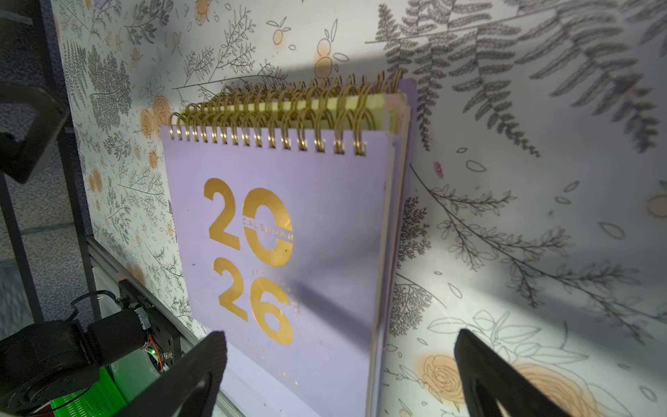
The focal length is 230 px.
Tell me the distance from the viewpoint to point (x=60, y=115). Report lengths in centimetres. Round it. Somewhere near 47 cm.
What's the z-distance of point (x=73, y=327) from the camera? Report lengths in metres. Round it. The camera is 0.32 m from point (x=73, y=327).
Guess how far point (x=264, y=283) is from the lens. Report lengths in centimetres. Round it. I'd estimate 14 cm.
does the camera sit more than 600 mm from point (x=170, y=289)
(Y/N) N
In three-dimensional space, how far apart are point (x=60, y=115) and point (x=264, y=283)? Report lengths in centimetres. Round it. 64 cm
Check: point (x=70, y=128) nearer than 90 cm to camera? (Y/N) Y
